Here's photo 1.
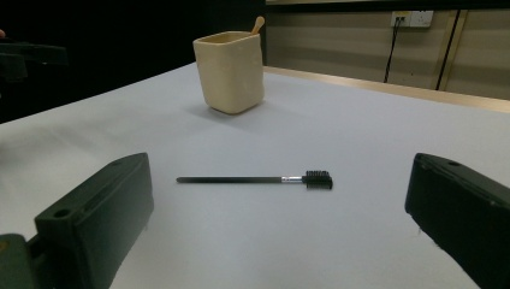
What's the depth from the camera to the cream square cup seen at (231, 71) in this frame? Approx. 37.4 cm.
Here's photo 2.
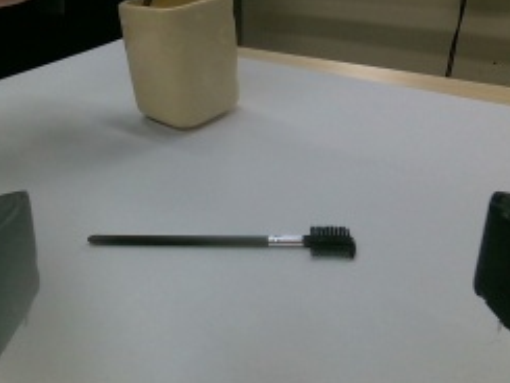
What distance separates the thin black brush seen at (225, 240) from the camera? Approx. 27.7 cm.
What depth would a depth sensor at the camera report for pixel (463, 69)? Approx. 145.7 cm.
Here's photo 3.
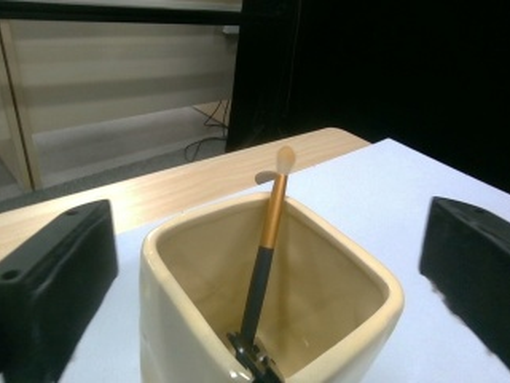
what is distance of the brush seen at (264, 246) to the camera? Approx. 16.5 cm.
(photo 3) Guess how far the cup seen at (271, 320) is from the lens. Approx. 20.7 cm.
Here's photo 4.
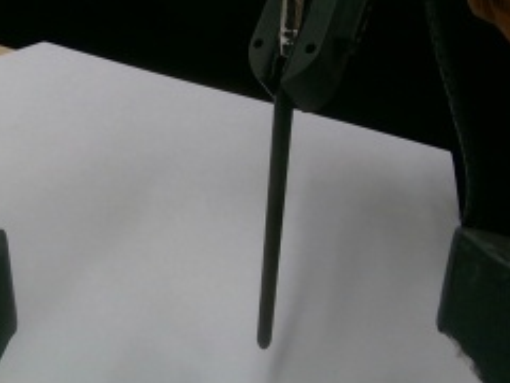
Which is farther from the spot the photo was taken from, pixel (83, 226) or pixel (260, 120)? Pixel (260, 120).
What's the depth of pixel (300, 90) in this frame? Approx. 14.1 cm.
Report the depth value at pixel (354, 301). Approx. 27.7 cm.
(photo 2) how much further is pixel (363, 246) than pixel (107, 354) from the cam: Approx. 5.8 cm.
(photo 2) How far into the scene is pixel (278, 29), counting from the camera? Approx. 174.4 cm.
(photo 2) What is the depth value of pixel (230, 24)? Approx. 39.3 cm.
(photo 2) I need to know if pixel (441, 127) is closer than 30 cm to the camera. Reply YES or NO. NO.
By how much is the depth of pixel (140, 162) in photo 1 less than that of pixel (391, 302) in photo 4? 20.7 cm.
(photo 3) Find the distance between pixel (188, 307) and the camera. Approx. 10.9 cm.
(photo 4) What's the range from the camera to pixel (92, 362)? Approx. 19.6 cm.
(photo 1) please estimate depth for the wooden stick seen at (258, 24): Approx. 38.4 cm.
